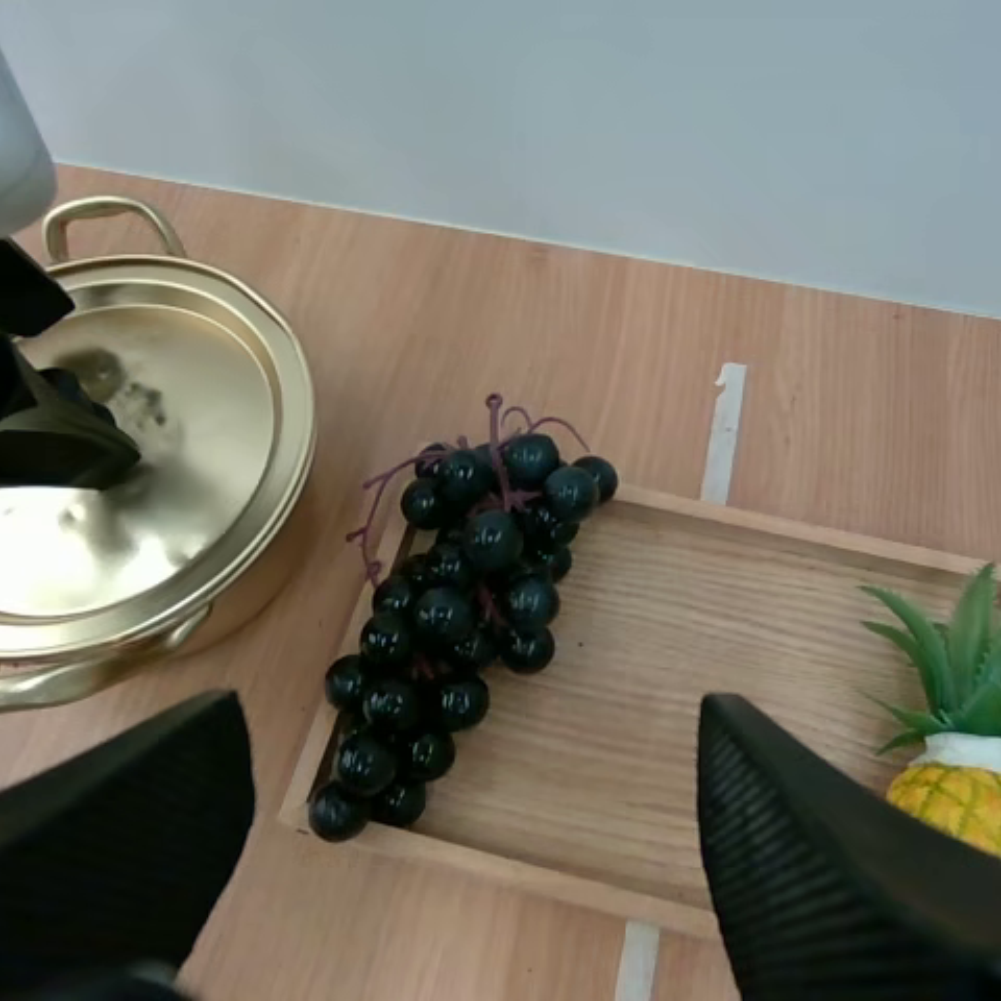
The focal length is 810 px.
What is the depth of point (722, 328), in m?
0.408
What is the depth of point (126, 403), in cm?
29.7
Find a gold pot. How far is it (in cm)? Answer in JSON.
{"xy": [65, 589], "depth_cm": 27.0}
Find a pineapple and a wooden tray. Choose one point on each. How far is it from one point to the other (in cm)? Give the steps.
Pineapple: pixel (964, 787), depth ≈ 24.9 cm
Wooden tray: pixel (695, 599), depth ≈ 33.3 cm
Gap in the image plane ≈ 8.6 cm
Depth gap = 33.3 − 24.9 = 8.4 cm
Straight-line distance = √(gap in the image plane² + depth gap²) = √(8.6² + 8.4²) = 12.0 cm
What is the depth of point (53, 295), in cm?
29.6
